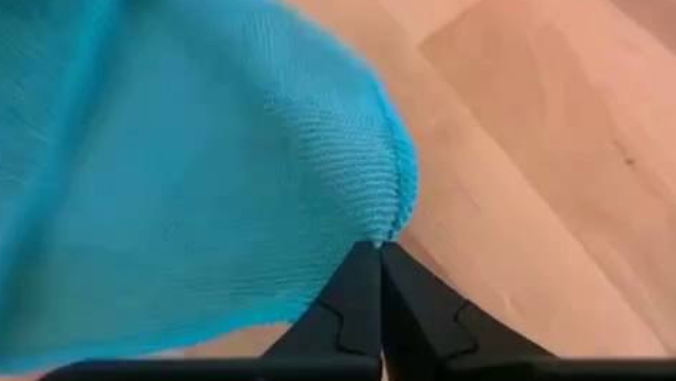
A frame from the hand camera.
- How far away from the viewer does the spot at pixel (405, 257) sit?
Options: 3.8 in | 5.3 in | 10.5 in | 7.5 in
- 3.8 in
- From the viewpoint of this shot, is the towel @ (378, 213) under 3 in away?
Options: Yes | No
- No
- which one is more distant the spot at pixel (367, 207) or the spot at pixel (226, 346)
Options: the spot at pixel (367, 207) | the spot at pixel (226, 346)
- the spot at pixel (226, 346)
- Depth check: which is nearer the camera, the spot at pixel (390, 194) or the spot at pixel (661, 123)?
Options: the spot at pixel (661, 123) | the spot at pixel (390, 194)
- the spot at pixel (390, 194)
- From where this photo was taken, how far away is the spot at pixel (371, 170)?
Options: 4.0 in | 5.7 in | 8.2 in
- 5.7 in
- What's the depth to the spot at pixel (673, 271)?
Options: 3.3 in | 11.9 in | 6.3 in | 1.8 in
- 6.3 in
